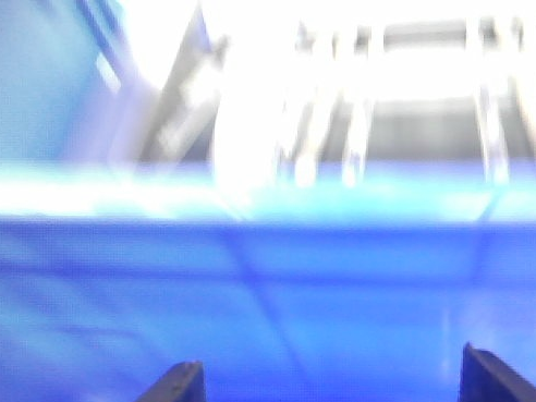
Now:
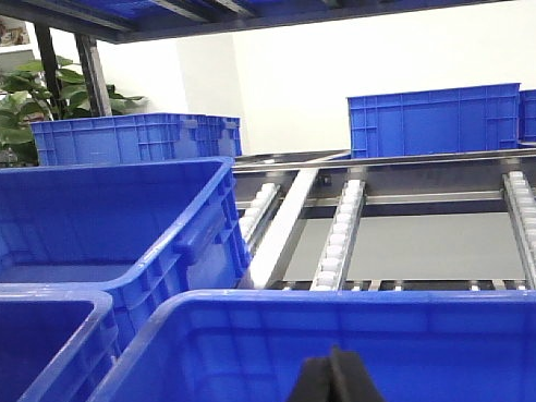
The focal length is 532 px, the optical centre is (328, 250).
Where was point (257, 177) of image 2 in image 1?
out of view
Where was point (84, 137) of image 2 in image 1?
out of view
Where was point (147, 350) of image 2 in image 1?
out of view
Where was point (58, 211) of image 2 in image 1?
out of view
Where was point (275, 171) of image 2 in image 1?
out of view
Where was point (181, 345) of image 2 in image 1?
out of view
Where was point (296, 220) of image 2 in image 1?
out of view
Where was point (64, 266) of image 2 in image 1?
out of view
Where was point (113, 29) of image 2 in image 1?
out of view
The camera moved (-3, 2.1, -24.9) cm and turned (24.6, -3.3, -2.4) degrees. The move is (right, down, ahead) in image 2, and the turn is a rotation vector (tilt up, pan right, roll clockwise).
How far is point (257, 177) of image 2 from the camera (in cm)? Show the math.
Same point in image 1: out of view, so can't triangulate
Depth ≈ 101.7 cm
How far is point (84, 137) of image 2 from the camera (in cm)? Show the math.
Same point in image 1: out of view, so can't triangulate
Depth ≈ 142.7 cm
